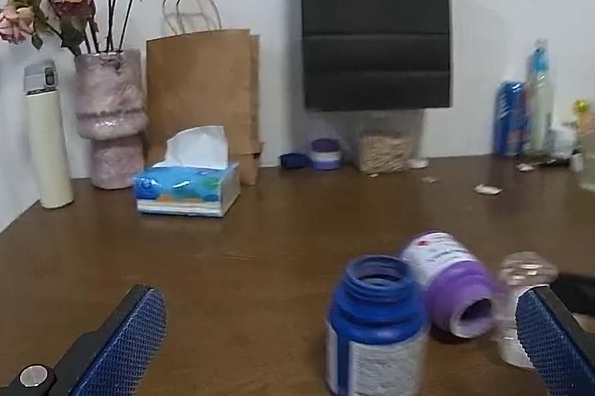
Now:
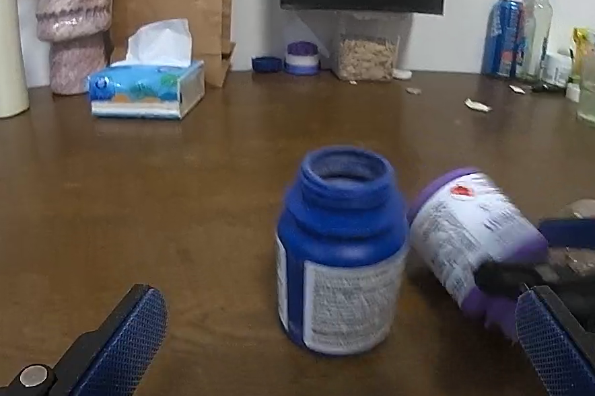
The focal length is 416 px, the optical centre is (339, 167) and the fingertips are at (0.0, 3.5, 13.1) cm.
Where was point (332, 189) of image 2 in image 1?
[369, 288]
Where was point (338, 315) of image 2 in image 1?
[377, 380]
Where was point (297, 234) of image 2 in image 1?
[343, 321]
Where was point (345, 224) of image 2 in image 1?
[380, 313]
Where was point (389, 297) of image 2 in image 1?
[417, 365]
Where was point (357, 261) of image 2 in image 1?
[390, 340]
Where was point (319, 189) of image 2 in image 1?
[359, 289]
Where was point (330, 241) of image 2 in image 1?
[368, 326]
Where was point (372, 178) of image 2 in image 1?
[400, 277]
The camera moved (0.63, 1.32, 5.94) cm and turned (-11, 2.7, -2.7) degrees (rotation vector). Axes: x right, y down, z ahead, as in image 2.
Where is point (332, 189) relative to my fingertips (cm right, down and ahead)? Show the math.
Match in image 1: (369, 288)
Lens distortion: too large to triangulate
Estimated depth ≈ 16.4 cm
Right of the camera = (x - centre x) · depth / focal length = (332 - 339) · 16.4 / 416 = -0.3 cm
Down from the camera = (y - centre y) · depth / focal length = (189 - 167) · 16.4 / 416 = 0.9 cm
From the fingertips = (right, down, depth) - fingertips = (-0.3, 0.9, 16.4) - (0.0, 3.5, 13.1) = (-0.3, -2.6, 3.3) cm
Between the fingers? no
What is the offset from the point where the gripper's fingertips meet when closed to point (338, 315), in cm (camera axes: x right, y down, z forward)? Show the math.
Match in image 1: (377, 380)
Lens distortion: too large to triangulate
Estimated depth ≈ 18.2 cm
Right of the camera ≈ 0.0 cm
Down from the camera ≈ 6.8 cm
From the fingertips = (right, down, depth) - fingertips = (0.0, 6.8, 18.2) - (0.0, 3.5, 13.1) = (0.0, 3.3, 5.1) cm
Between the fingers? no
